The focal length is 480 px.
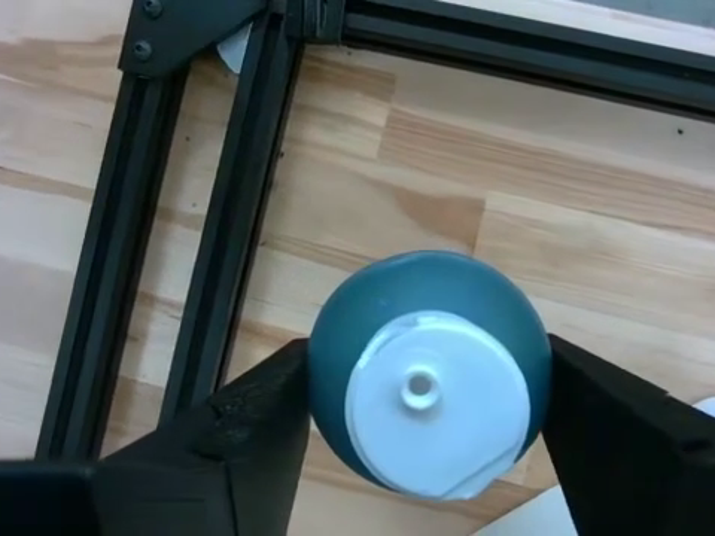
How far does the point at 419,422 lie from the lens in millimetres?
79

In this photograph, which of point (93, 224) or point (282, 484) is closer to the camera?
point (282, 484)

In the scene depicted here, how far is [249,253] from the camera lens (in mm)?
232

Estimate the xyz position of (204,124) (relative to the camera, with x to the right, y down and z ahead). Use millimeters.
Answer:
(-76, -71, 243)

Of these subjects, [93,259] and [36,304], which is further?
[36,304]

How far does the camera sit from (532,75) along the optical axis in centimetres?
22.2

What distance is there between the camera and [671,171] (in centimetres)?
21.8

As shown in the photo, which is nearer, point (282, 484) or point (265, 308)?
point (282, 484)

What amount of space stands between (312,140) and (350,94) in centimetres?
2.9

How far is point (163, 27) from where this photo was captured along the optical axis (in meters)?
0.219

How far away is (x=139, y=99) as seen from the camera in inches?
8.95

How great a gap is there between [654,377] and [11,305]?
31.9 centimetres

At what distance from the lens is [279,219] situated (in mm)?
238

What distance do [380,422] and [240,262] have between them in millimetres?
158

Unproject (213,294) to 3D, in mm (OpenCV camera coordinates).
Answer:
(-66, 12, 223)

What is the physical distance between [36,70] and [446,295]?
0.267m

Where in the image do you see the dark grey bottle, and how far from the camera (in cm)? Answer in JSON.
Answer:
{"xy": [426, 390], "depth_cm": 7.8}

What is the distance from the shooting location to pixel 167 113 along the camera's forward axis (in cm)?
23.5
